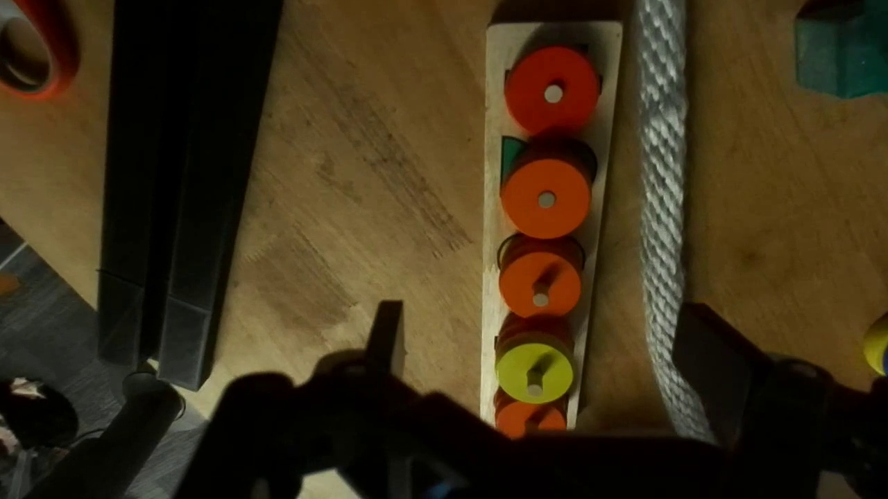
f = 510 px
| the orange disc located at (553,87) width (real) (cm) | 3.6 |
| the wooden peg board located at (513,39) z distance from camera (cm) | 20.2 |
